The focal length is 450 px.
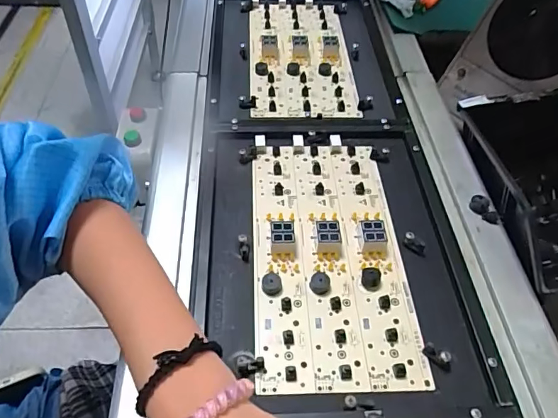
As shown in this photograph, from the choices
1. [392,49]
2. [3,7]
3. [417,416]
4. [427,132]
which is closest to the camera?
[417,416]

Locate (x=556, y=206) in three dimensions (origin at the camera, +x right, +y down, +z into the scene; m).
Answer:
(0.314, -0.003, 0.520)

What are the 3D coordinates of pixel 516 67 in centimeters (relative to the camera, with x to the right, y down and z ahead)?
(29.7, -17.7, 56.6)

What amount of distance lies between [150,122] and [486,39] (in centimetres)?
42.6

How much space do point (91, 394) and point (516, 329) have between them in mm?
445

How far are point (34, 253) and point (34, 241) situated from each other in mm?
16

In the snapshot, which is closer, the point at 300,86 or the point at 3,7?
the point at 300,86

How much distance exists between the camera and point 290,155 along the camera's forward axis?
1.585 feet

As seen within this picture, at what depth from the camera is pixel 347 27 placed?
0.653 meters

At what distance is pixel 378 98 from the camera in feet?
1.770

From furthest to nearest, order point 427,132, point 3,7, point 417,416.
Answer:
point 3,7
point 427,132
point 417,416

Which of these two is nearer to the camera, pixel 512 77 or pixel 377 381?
pixel 377 381

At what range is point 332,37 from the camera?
621 millimetres

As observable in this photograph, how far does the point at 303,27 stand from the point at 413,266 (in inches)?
16.11

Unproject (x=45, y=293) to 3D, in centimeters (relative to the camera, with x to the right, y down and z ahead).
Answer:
(-62.6, 22.7, 119.9)

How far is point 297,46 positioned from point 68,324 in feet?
3.059

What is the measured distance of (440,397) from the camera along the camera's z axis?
0.332 metres

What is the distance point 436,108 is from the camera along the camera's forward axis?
1.790 ft

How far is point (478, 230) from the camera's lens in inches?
16.76

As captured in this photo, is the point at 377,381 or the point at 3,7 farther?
the point at 3,7

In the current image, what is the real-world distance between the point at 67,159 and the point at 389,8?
55.0 cm

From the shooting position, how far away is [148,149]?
0.470 meters

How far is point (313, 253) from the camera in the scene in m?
0.407
